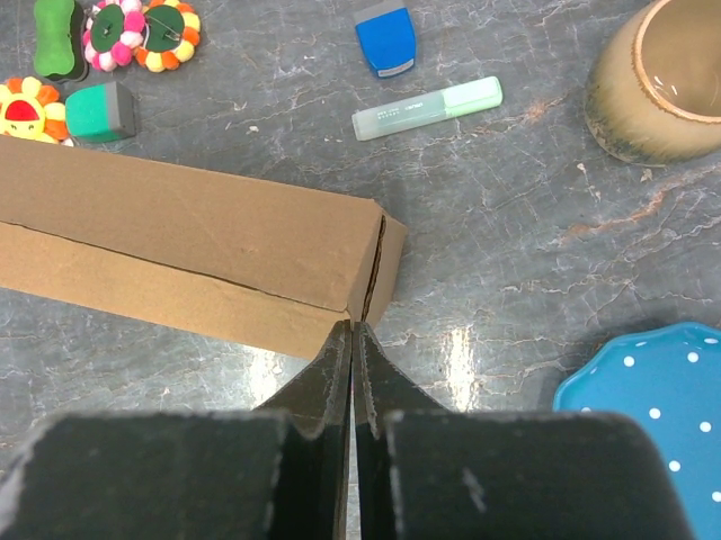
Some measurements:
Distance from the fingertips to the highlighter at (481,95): 0.261 m.
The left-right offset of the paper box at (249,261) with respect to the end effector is 0.040 m left.
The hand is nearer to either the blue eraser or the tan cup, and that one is the tan cup.
